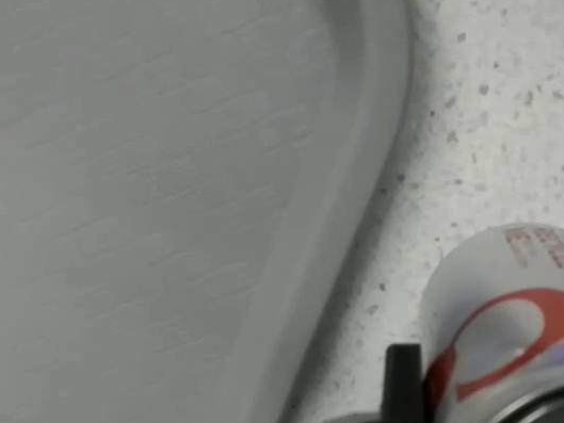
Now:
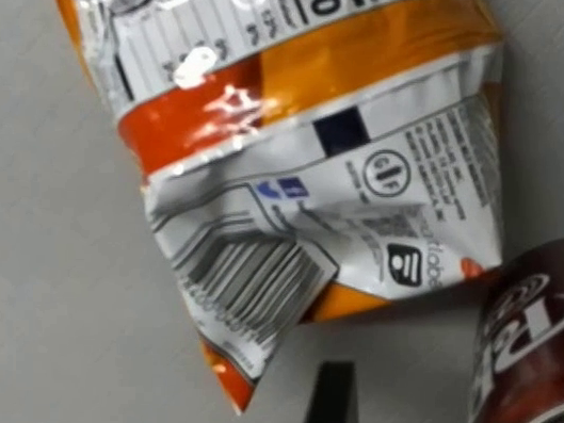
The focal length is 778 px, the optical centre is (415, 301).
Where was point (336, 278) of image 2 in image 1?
out of view
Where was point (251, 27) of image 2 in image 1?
out of view
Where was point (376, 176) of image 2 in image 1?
out of view
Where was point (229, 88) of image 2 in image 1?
out of view
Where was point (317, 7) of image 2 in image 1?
out of view
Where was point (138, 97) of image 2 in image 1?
out of view
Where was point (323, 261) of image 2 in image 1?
out of view
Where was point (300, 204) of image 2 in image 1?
out of view
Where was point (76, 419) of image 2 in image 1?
out of view
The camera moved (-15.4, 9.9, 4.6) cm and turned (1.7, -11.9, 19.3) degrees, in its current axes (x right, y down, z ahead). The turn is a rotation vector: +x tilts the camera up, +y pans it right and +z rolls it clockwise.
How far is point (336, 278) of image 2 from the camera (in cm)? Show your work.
In image 1: out of view, so can't triangulate
Depth ≈ 19.3 cm
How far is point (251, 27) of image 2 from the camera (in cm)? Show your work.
In image 1: out of view, so can't triangulate
Depth ≈ 14.7 cm
